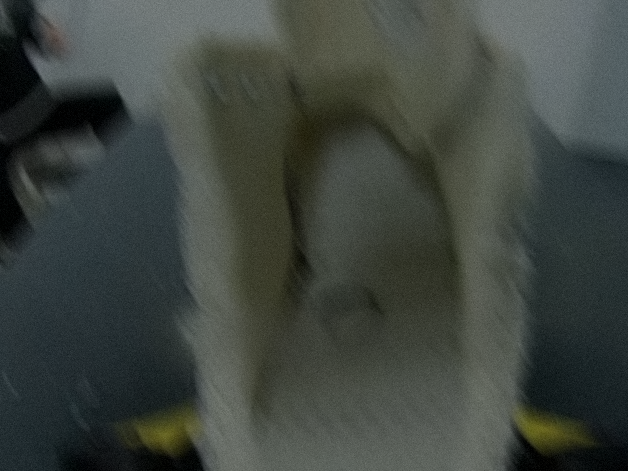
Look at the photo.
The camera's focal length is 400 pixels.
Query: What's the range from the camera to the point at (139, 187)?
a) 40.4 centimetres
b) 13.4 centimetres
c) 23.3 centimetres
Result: c) 23.3 centimetres
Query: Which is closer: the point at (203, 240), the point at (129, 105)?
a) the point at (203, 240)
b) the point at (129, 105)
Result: a) the point at (203, 240)
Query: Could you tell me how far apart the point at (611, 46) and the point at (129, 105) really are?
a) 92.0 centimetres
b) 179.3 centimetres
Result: b) 179.3 centimetres
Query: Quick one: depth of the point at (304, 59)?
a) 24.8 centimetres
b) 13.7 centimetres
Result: b) 13.7 centimetres
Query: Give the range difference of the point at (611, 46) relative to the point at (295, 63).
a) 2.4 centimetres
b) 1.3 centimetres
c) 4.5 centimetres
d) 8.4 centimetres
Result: d) 8.4 centimetres
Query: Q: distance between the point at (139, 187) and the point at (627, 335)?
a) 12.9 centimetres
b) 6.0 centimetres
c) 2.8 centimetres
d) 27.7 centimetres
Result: d) 27.7 centimetres
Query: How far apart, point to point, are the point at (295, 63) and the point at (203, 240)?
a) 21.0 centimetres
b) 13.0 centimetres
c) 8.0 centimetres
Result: c) 8.0 centimetres
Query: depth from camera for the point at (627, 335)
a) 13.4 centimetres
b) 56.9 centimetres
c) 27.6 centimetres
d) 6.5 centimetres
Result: a) 13.4 centimetres
